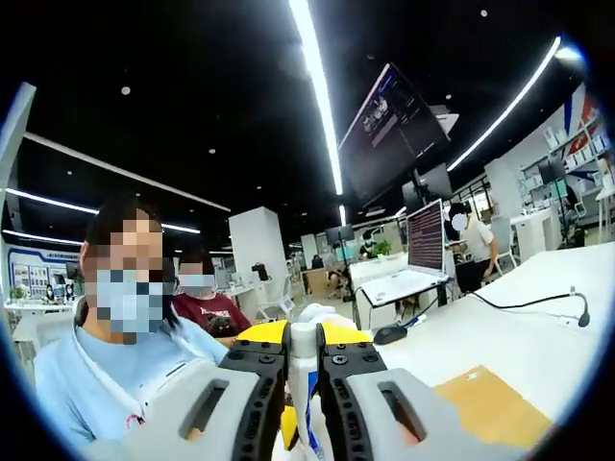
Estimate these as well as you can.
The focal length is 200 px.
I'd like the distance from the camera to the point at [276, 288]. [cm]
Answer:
386.5
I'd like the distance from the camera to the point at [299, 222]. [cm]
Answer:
569.2
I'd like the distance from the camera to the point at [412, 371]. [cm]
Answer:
28.8
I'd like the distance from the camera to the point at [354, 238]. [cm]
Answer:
423.1
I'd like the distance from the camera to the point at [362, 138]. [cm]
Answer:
79.0
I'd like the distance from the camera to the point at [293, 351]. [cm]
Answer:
9.8
